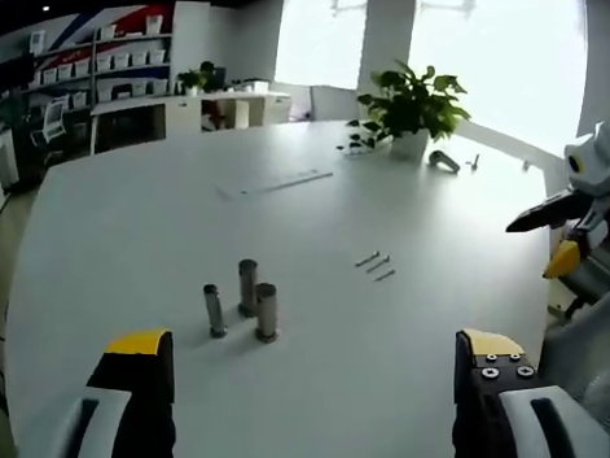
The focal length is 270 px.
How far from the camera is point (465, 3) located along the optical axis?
5.240 feet

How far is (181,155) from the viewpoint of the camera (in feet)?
2.417

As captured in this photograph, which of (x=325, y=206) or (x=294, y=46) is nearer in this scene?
(x=325, y=206)

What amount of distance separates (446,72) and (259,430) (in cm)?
288.2

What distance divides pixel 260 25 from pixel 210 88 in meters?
1.904

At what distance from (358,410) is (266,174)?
55.2 centimetres

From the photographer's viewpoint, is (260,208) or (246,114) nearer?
(260,208)

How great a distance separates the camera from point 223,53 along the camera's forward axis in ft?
14.651

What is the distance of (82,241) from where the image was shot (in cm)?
34.5

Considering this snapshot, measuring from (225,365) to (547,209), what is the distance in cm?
42.9

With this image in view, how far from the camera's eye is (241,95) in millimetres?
2890

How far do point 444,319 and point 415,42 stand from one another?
2.880 m

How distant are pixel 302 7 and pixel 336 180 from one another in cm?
400.5

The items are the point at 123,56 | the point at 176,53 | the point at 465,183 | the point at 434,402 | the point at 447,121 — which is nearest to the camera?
the point at 434,402

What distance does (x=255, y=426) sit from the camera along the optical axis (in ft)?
0.596

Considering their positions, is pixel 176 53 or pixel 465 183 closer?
pixel 465 183

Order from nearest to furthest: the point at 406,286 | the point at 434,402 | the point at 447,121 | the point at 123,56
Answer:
the point at 434,402 < the point at 406,286 < the point at 447,121 < the point at 123,56

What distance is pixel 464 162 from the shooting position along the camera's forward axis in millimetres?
1035

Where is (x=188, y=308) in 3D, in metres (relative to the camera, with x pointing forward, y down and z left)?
(0.284, 0.091, 0.132)

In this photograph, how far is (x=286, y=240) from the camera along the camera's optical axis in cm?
42.0

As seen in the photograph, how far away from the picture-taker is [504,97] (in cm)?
175.0

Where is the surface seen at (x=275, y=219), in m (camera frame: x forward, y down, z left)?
(0.471, -0.015, 0.051)

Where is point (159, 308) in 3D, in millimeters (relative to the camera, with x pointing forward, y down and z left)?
(275, 92, 166)
